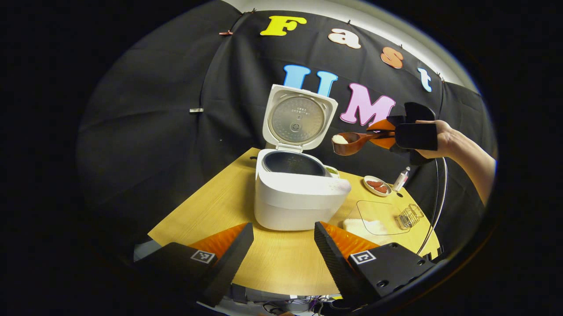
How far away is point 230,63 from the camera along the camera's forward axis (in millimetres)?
687

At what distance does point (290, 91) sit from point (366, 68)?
2.415 ft

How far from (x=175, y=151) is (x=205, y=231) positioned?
2.201ft

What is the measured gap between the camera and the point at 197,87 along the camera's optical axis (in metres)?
0.66

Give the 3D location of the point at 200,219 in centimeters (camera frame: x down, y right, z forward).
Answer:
(19.2, -23.7, 32.5)

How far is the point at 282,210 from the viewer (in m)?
0.30

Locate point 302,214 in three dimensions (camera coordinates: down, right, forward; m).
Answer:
(0.144, 0.048, 0.313)

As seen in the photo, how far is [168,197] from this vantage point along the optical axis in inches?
26.78

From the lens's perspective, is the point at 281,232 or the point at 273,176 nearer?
the point at 273,176

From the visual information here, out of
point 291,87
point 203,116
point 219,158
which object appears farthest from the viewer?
point 219,158

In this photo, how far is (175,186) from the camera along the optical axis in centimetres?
74.0

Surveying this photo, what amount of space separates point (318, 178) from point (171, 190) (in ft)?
3.06

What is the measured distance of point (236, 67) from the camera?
27.65 inches

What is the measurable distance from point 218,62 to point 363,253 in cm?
114.7

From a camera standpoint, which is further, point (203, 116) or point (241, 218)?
point (203, 116)

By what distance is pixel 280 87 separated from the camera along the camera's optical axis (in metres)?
0.40

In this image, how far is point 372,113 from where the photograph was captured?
743 millimetres

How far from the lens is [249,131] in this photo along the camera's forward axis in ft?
3.00

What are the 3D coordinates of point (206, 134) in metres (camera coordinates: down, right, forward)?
(-0.213, -0.531, 0.865)

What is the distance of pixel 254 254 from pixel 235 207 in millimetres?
191

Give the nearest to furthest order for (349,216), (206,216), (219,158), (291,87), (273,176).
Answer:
(273,176), (206,216), (291,87), (349,216), (219,158)

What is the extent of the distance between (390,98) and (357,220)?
3.020 ft

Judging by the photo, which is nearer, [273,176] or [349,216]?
[273,176]
